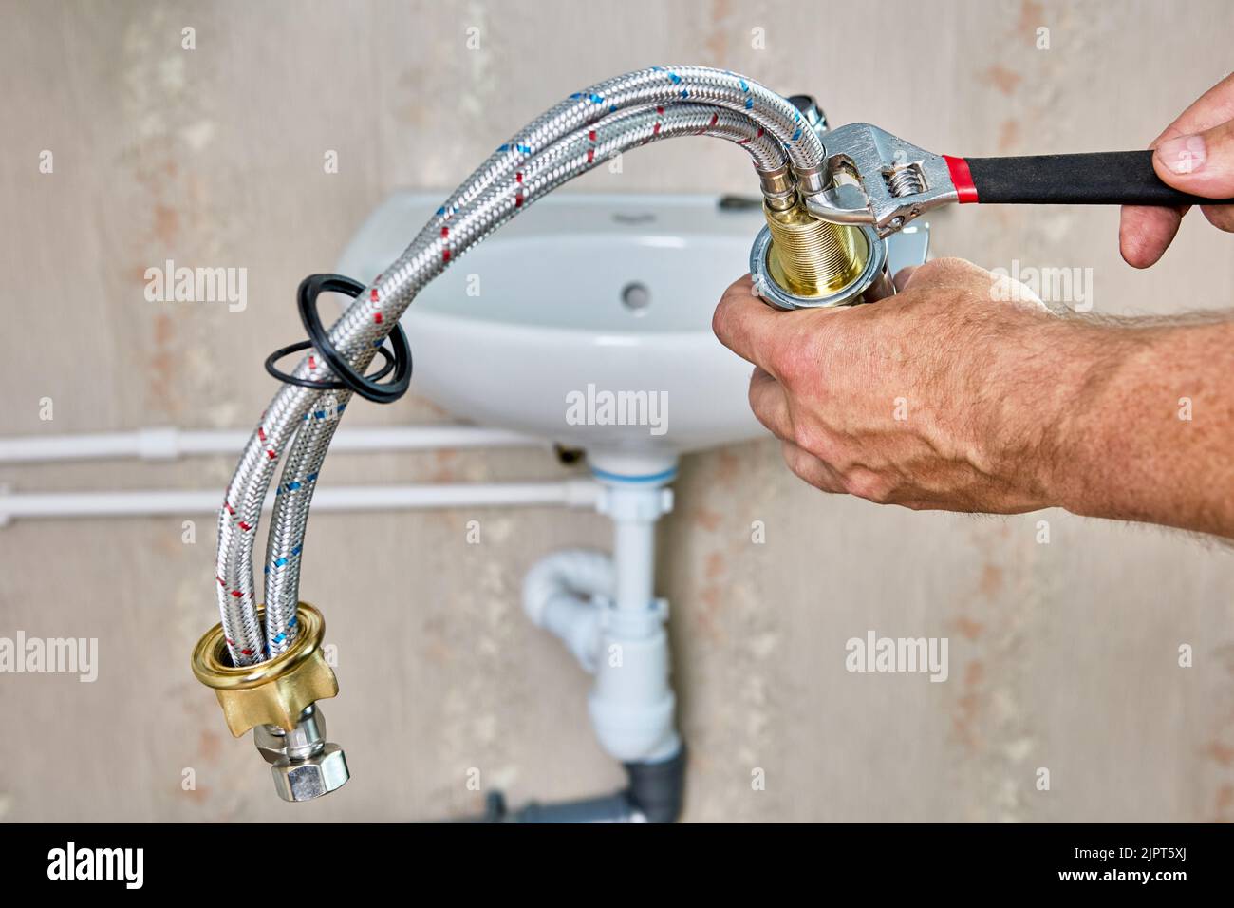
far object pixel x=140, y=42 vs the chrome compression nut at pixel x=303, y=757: pixel x=140, y=42
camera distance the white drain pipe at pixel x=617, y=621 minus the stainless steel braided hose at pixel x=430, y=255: 0.79 m
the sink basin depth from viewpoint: 1.25 m
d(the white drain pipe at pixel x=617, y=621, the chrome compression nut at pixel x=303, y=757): 0.76 m
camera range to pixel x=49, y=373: 1.38 m
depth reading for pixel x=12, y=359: 1.37 m
